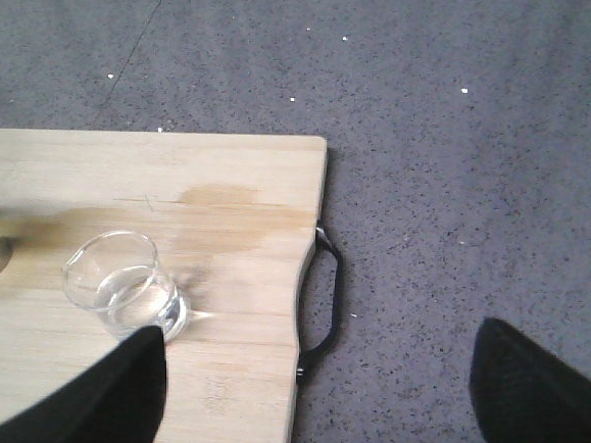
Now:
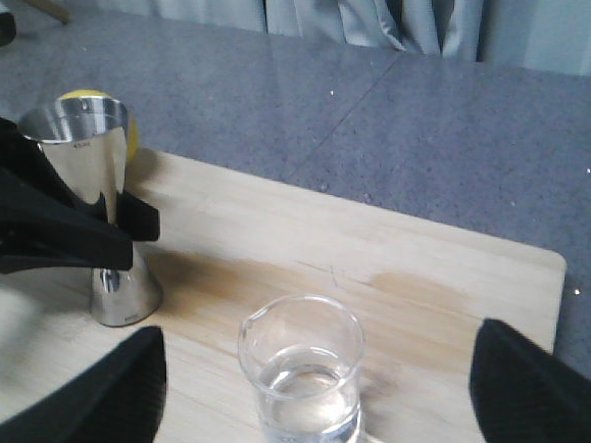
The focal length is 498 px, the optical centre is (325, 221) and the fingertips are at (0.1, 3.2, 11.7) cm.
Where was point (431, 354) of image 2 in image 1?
[233, 241]
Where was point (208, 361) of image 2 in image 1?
[57, 300]
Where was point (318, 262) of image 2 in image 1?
[134, 195]
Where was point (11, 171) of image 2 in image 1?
out of view
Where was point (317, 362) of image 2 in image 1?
[141, 275]
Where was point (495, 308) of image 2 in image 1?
[277, 193]
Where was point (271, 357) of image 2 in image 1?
[99, 284]
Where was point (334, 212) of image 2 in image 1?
[139, 147]
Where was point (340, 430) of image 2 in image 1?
[167, 312]
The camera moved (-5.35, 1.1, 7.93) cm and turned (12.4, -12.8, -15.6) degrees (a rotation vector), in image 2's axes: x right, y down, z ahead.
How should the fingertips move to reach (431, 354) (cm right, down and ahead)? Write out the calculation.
Match in image 1: (233, 241)
Lens distortion: small
With the camera's turn undone = (233, 241) rotated by (-12.4, 12.8, 15.6) degrees = (327, 338)
Disparity in x = 327 - 431 = -104 px
Pixels from centre = 327 - 325 = 2 px
Depth = (focal length * move right - pixels from centre * move ahead) / disparity = (498 * (-5.35) - 2 * 7.93) / (-104) = (-2664.3 - 15.86) / (-104) = -2680.16 / (-104) = 25.8 cm
Right of the camera = (x - centre x) * depth / focal length = (431 - 325) * 25.8 / 498 = 5.5 cm
Down from the camera = (y - centre y) * depth / focal length = (354 - 221) * 25.8 / 498 = 6.9 cm
Offset = (right, down, depth) - fingertips = (5.5, 6.9, 25.8) - (0.1, 3.2, 11.7) = (5.4, 3.7, 14.1) cm
Between the fingers? no
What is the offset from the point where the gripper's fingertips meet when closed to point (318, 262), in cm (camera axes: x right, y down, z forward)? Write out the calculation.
Match in image 1: (134, 195)
Lens distortion: small
With the camera's turn undone = (134, 195) rotated by (-12.4, 12.8, 15.6) degrees = (251, 268)
Disparity in x = 251 - 318 = -67 px
Pixels from centre = 251 - 325 = -74 px
Depth = (focal length * move right - pixels from centre * move ahead) / disparity = (498 * (-5.35) - (-74) * 7.93) / (-67) = (-2664.3 - (-586.82)) / (-67) = -2077.48 / (-67) = 31.0 cm
Right of the camera = (x - centre x) * depth / focal length = (318 - 325) * 31.0 / 498 = -0.4 cm
Down from the camera = (y - centre y) * depth / focal length = (262 - 221) * 31.0 / 498 = 2.6 cm
Offset = (right, down, depth) - fingertips = (-0.4, 2.6, 31.0) - (0.1, 3.2, 11.7) = (-0.5, -0.6, 19.3) cm
Between the fingers? no
